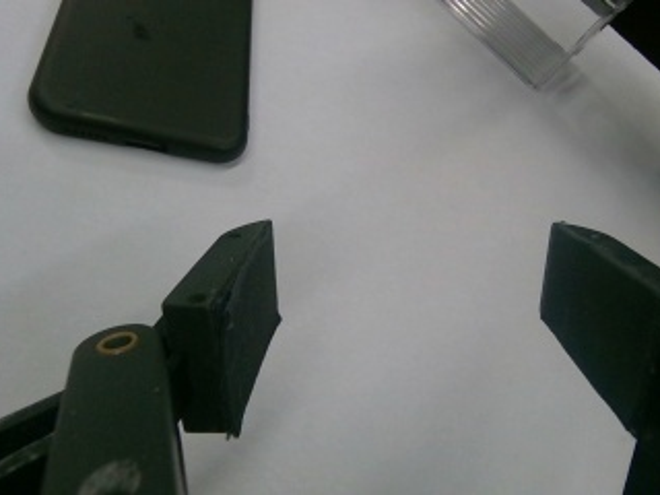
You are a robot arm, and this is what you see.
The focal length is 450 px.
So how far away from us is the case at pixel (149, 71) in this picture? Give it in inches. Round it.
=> ~7 inches
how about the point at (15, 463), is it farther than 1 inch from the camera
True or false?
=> true
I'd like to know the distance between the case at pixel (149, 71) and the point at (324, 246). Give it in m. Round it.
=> ~0.10 metres
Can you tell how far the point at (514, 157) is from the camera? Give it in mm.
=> ~276 millimetres
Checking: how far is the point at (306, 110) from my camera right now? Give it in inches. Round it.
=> ~9 inches
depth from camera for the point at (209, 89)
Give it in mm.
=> ~197 millimetres
